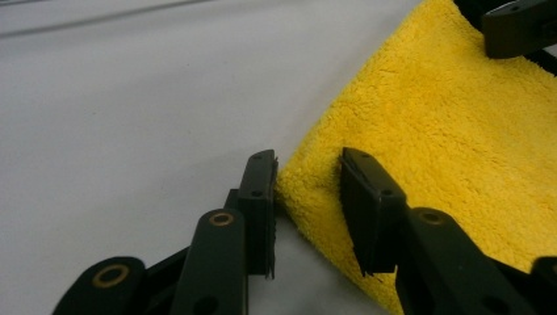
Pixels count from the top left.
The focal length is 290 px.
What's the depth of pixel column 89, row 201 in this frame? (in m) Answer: 0.101 m or so.
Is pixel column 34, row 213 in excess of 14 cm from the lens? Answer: No.
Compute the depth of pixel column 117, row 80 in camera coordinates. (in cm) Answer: Somewhere near 12.4 cm.
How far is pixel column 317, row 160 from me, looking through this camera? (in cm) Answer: Pixel column 317, row 160 sits about 9.8 cm away.
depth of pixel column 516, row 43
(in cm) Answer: I'd say 12.0 cm.
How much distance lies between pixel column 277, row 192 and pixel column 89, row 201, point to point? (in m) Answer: My estimate is 0.067 m.
